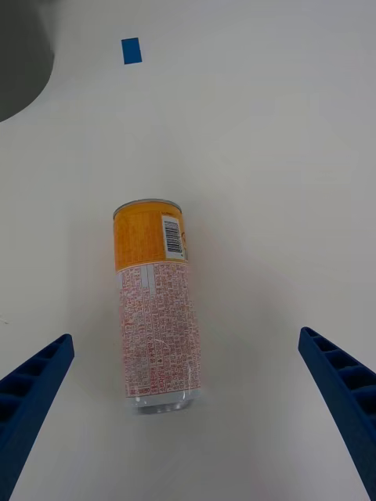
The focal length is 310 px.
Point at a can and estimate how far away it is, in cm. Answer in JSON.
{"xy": [155, 305], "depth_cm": 18.8}
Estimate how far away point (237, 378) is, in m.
0.22
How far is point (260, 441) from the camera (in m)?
0.21
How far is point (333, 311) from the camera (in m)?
0.23
